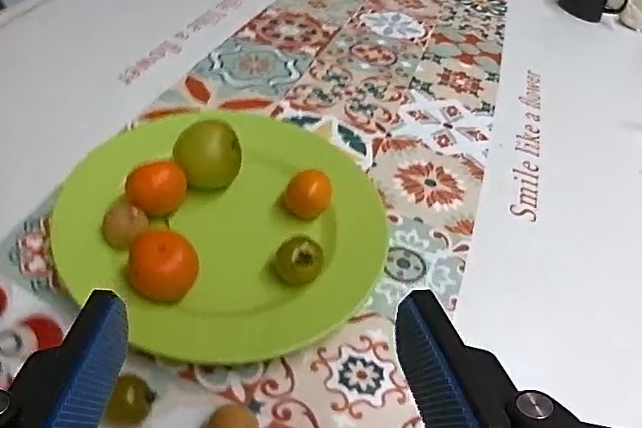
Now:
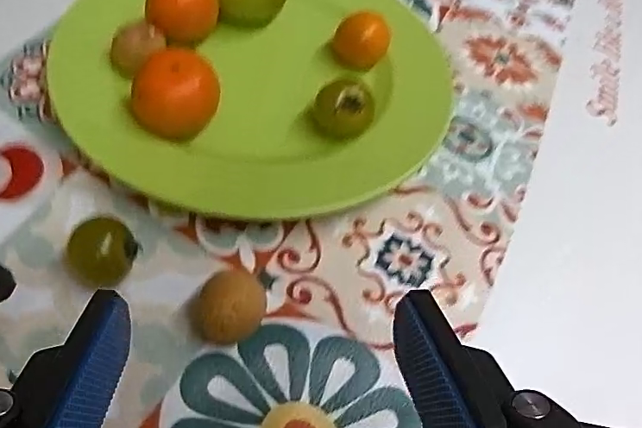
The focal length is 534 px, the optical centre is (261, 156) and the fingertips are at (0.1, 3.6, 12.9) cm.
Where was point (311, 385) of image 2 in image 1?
out of view
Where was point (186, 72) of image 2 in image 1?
[171, 251]
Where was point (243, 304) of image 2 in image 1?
out of view
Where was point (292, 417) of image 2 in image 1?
out of view
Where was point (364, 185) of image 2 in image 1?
[322, 322]
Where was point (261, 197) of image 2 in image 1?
[242, 343]
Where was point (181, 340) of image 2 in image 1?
out of view
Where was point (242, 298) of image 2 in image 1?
[241, 425]
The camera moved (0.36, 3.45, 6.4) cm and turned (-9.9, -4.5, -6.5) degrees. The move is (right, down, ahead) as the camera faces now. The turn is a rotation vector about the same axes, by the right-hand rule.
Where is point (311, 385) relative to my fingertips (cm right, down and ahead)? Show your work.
Same point in image 1: out of view, so can't triangulate
Depth ≈ 18.7 cm
Right of the camera ≈ 1.9 cm
Down from the camera ≈ 8.6 cm
Offset = (right, down, depth) - fingertips = (1.9, 8.6, 18.7) - (0.1, 3.6, 12.9) = (1.8, 5.0, 5.8) cm
Would closing now pinch that exact spot? no
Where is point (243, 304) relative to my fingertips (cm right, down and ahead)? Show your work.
Same point in image 1: out of view, so can't triangulate
Depth ≈ 18.3 cm
Right of the camera = (x - centre x) * depth / focal length = (243 - 261) * 18.3 / 534 = -0.6 cm
Down from the camera = (y - centre y) * depth / focal length = (304 - 156) * 18.3 / 534 = 5.1 cm
Offset = (right, down, depth) - fingertips = (-0.6, 5.1, 18.3) - (0.1, 3.6, 12.9) = (-0.7, 1.5, 5.4) cm
Would closing now pinch that exact spot? no
